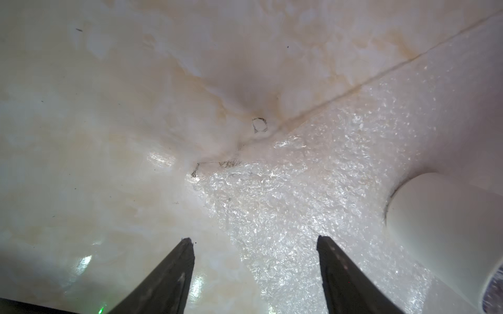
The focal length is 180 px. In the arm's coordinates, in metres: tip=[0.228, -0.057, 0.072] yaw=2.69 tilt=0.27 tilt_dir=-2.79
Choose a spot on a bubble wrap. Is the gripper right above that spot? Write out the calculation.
Bubble wrap: at (315, 180)
Going straight down, the gripper lands at: (238, 193)
Gap right in the picture ≈ 0.073 m
Gap up in the picture ≈ 0.006 m
Picture right, in the arm's axes = (cos(yaw), sin(yaw)) = (cos(2.69), sin(2.69)) = (-0.900, 0.436)
Picture up, in the arm's axes = (-sin(yaw), cos(yaw)) = (-0.436, -0.900)
Move = gap right * picture right + gap up * picture up = 0.073 * (-0.900, 0.436) + 0.006 * (-0.436, -0.900) = (-0.068, 0.026) m
Target = tip + move = (0.228, -0.057) + (-0.068, 0.026) = (0.160, -0.031) m
Length of the move = sqrt((-0.068)^2 + 0.026^2) = 0.073 m
Lined up (within 0.02 m)? 0.073 >= 0.02, so no
